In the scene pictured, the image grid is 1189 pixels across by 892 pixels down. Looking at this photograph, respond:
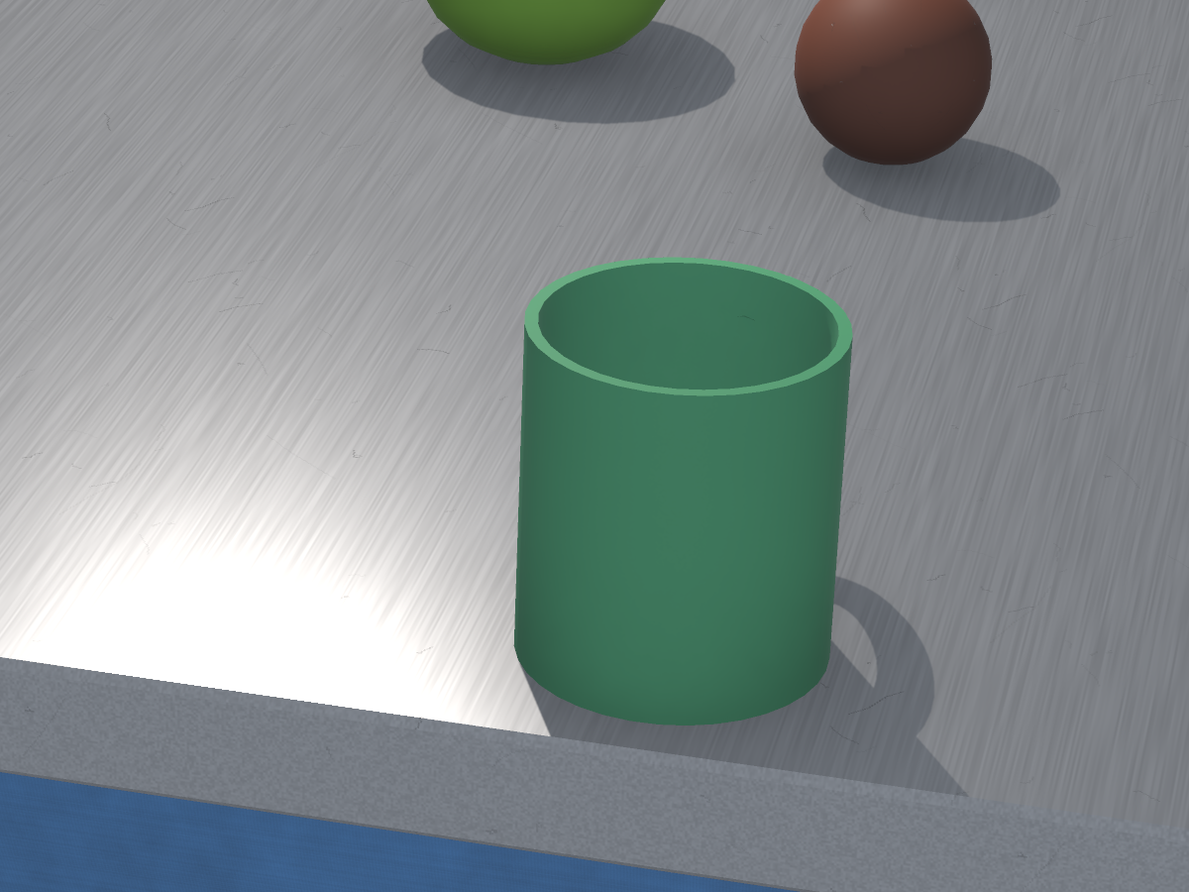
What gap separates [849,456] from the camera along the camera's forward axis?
1.026 m

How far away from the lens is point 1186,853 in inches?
34.43

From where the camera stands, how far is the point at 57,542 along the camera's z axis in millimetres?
970

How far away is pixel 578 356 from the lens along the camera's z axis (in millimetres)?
930

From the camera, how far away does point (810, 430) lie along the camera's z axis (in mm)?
885

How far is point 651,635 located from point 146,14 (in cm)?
45.1

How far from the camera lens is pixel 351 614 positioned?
0.944 m

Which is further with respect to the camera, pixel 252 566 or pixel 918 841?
pixel 252 566

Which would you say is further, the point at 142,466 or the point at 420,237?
the point at 420,237

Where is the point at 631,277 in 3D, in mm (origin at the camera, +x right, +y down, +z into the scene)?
(8, -38, 929)

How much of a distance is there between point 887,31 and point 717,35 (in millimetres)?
132

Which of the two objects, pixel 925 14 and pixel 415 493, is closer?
pixel 415 493

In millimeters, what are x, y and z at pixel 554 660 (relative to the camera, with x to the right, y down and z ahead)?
(-9, 47, 911)

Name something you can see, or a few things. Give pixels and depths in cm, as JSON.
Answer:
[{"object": "ball", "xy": [893, 75], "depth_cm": 116.0}]

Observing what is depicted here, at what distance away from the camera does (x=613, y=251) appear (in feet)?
3.718

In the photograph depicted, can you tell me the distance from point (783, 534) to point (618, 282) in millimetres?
75

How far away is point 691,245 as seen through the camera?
113.9 cm

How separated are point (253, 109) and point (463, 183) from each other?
0.266 ft
